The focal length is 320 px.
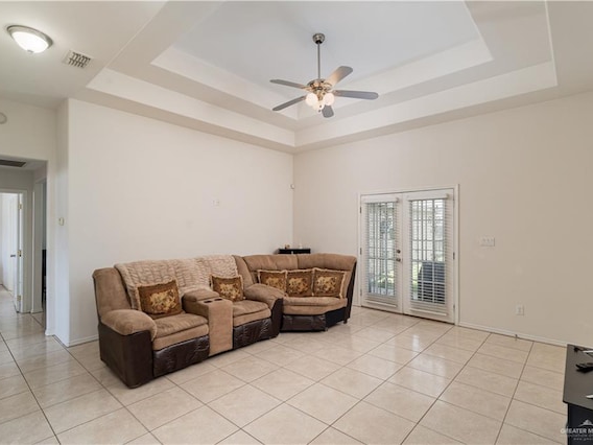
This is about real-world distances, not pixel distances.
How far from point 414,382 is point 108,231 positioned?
12.9 feet

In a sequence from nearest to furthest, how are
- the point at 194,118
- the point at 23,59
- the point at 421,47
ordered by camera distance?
the point at 23,59, the point at 421,47, the point at 194,118

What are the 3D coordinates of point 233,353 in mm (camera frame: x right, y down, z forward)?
(-728, 1498, 3638)

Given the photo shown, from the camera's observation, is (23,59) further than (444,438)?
Yes

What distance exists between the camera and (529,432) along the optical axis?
7.43ft

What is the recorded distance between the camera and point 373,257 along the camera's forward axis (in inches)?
222

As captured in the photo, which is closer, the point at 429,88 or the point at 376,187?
the point at 429,88

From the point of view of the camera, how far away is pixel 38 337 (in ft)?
13.1

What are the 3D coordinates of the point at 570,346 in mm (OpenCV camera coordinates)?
(2062, 932, 2484)

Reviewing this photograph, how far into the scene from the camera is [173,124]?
15.6 feet

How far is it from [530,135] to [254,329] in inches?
166

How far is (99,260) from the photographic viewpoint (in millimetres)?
3979

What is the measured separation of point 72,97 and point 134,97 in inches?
26.7

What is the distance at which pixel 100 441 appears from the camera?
2092 mm

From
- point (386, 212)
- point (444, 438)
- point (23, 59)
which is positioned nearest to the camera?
point (444, 438)

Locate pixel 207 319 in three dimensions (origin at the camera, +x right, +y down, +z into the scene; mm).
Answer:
(-974, 1048, 3444)

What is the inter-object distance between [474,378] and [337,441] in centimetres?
167

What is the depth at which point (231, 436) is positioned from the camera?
7.14 feet

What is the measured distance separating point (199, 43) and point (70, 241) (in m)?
2.77

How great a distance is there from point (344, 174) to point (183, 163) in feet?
9.26

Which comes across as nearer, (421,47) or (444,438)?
(444,438)

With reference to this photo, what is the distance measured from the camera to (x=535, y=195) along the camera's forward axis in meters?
4.09

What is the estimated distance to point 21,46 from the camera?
2.53 meters
